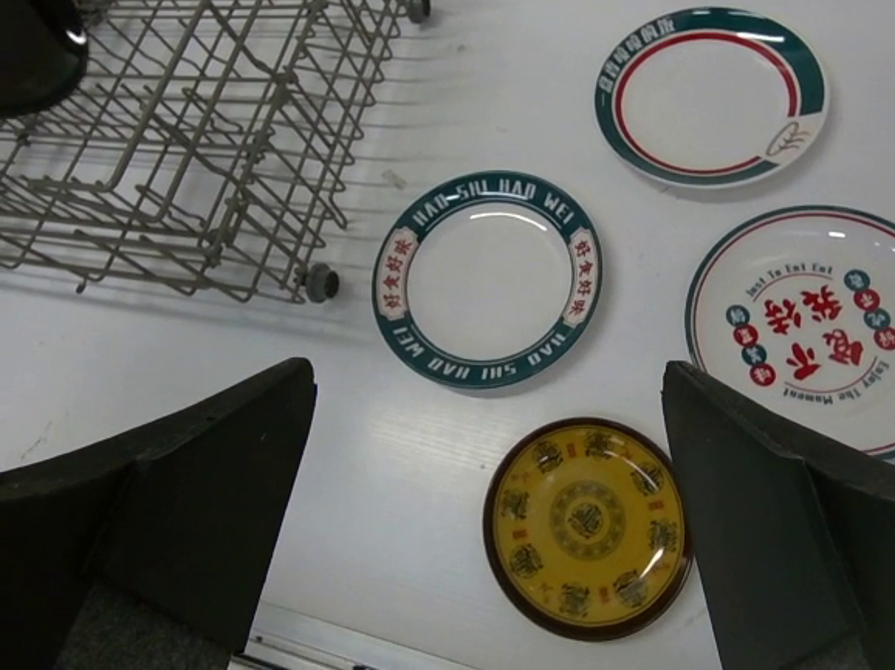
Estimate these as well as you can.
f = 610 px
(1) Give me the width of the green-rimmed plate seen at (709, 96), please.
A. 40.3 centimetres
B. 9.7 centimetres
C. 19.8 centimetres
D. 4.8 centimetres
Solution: C
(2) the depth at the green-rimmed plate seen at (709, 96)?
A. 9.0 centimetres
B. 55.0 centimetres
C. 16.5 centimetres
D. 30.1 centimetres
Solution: B
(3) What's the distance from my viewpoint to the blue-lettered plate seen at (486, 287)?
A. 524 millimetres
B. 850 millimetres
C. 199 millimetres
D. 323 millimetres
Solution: A
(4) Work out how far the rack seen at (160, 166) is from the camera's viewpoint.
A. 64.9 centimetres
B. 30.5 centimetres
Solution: A
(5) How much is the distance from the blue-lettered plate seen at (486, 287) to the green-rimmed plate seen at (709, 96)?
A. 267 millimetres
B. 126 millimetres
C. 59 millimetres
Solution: A
